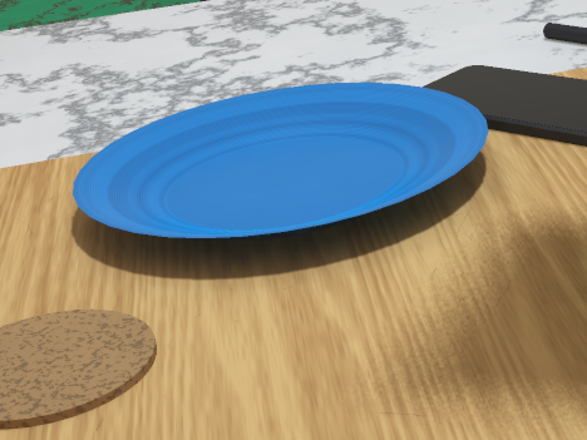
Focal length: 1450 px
<question>Am I right that the plate @ (x=280, y=161) is closer to the camera than the point at (x=339, y=50), or not? Yes or no?</question>
<answer>yes</answer>
<question>When you look at this photo, can you tell me which of the two, the point at (x=529, y=124) or the point at (x=28, y=347), is positioned farther away from the camera that took it?</question>
<answer>the point at (x=529, y=124)</answer>
<question>What distance separates the point at (x=575, y=128) from the camera?</question>
<answer>78.3 cm</answer>
<question>Depth of the phone @ (x=556, y=104) from the viewer?</question>
<answer>82.2 cm</answer>
<question>How far is the plate @ (x=280, y=161) from the phone @ (x=556, y=104)?</question>
<answer>15.9 cm</answer>
<question>In three-dimensional space, how far apart are the point at (x=499, y=70) and the point at (x=575, y=128)?</question>
<answer>12.2 cm</answer>
<question>how far between the point at (x=28, y=347) and the point at (x=496, y=59)</question>
<answer>42.7 cm</answer>
